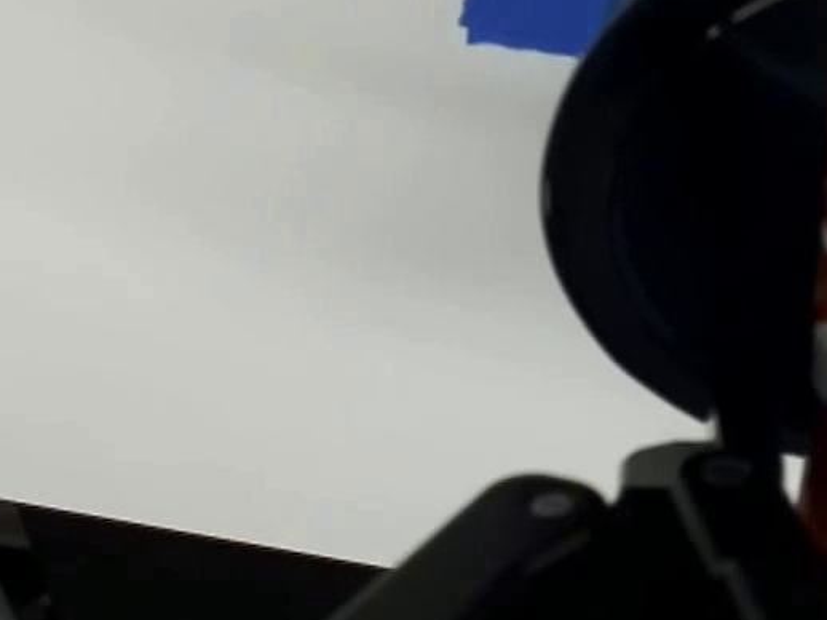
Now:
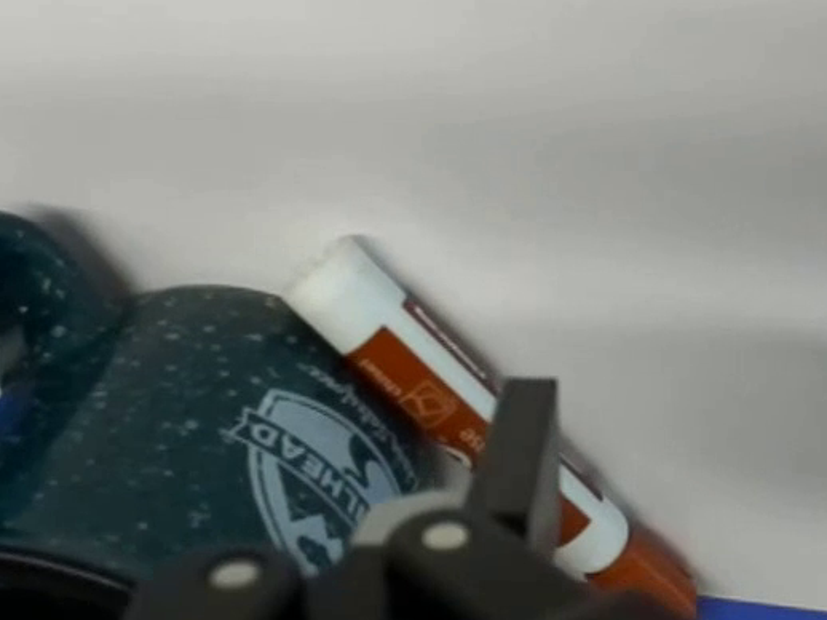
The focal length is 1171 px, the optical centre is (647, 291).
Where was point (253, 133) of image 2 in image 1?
out of view
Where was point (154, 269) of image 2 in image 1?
out of view
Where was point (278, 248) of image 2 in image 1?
out of view
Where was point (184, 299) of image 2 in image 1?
out of view
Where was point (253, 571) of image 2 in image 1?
on the gripper
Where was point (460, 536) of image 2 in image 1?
on the gripper
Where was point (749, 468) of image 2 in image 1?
out of view
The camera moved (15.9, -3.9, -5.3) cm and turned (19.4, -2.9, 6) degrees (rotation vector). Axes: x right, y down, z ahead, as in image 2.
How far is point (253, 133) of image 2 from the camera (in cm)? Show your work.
Match in image 1: out of view, so can't triangulate
Estimated depth ~ 23.7 cm
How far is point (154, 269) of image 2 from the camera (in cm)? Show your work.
Match in image 1: out of view, so can't triangulate
Estimated depth ~ 25.3 cm
